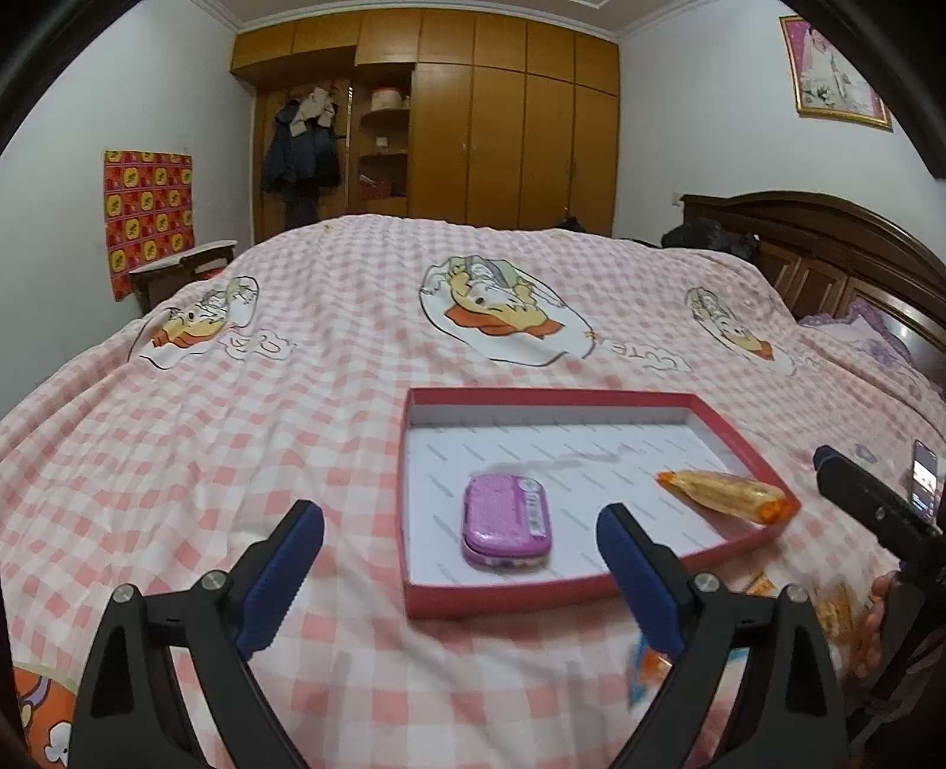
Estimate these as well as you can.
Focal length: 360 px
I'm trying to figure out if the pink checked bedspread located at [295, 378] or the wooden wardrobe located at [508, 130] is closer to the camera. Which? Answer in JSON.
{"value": "pink checked bedspread"}
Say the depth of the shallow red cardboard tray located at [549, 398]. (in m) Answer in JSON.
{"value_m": 0.299}
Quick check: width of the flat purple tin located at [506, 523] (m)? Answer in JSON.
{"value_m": 0.048}
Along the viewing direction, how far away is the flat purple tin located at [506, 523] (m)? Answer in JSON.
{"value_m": 0.185}
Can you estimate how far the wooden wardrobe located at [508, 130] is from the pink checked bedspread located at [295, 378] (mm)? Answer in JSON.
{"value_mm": 2650}
